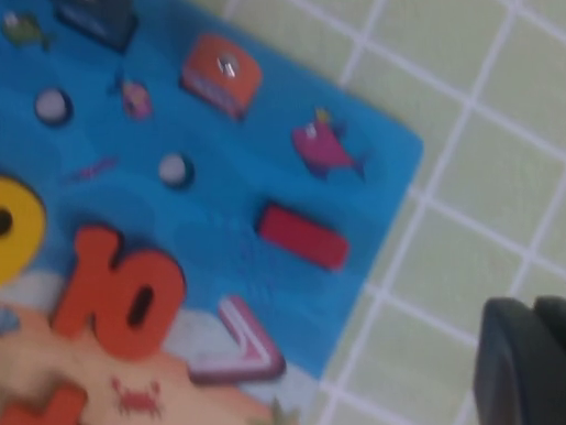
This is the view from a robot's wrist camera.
**Question:** distance camera pixel [298, 197]
**Answer:** I'd say 24.2 cm.

**Question:** From the camera, how far is pixel [302, 65]?
**Answer:** It's roughly 24.4 cm from the lens.

**Question:** Are the camera and pixel [297, 15] separated by more than 32 cm? (Y/N)
**Answer:** N

**Question:** So how far is pixel [514, 45] from pixel [302, 65]?
**Answer:** About 8.4 cm.

**Question:** Distance from pixel [342, 95] to pixel [297, 15]?
**Answer:** About 3.3 cm, straight-line.

**Question:** Need depth of pixel [514, 45] from the camera.
**Answer:** Roughly 25.9 cm.

**Question:** How far is pixel [490, 23] from me, looking through this camera?
**Answer:** Looks like 25.7 cm.

**Question:** What is the depth value of pixel [556, 186]?
**Answer:** Maybe 26.4 cm.

